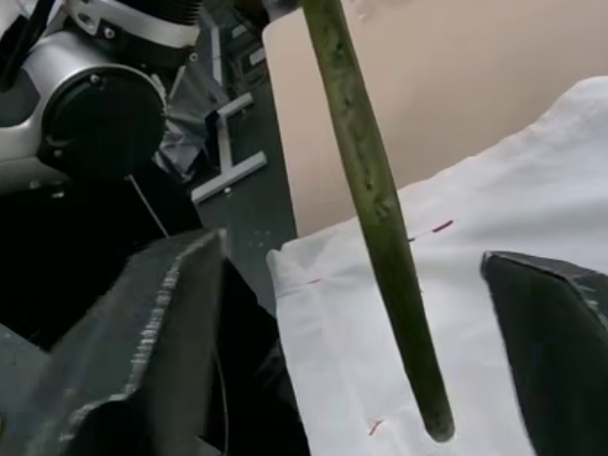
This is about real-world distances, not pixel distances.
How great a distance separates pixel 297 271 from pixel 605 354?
0.282m

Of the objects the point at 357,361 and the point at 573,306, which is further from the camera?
the point at 357,361

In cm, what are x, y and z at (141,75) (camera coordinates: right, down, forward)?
(-8.5, -8.1, 30.6)

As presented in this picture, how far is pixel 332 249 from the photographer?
1.162ft

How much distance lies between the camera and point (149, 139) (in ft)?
1.079

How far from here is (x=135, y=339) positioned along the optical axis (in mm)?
65

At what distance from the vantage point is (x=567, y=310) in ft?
0.249

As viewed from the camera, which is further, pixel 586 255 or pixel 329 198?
pixel 329 198

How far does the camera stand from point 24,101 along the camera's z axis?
0.297 metres

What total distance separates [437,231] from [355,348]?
0.262 feet

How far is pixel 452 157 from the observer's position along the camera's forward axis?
364 mm

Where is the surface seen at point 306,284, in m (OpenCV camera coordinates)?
(0.002, 0.032, 0.339)

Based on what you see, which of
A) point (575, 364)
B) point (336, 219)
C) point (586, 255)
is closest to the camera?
point (575, 364)

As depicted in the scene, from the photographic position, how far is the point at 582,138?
1.022 ft

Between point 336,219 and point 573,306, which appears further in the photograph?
point 336,219

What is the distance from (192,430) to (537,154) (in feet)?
0.964

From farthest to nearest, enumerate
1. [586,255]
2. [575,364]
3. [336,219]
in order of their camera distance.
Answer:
[336,219]
[586,255]
[575,364]

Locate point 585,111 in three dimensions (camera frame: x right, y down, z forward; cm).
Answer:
(15.8, -6.5, 32.1)

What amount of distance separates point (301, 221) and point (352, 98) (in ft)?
1.022

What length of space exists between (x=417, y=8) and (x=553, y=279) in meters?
0.477

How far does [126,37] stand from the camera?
298 mm

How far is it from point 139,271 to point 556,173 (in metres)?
0.281

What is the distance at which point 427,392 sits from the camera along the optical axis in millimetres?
86
